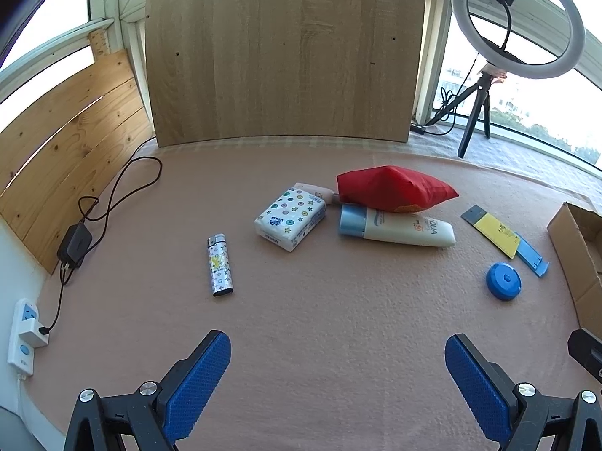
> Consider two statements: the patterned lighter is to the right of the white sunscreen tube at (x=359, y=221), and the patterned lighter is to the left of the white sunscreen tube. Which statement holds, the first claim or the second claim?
the second claim
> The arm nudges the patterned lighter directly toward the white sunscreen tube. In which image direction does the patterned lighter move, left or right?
right
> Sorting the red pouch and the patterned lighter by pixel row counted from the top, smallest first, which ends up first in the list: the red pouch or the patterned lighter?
the red pouch
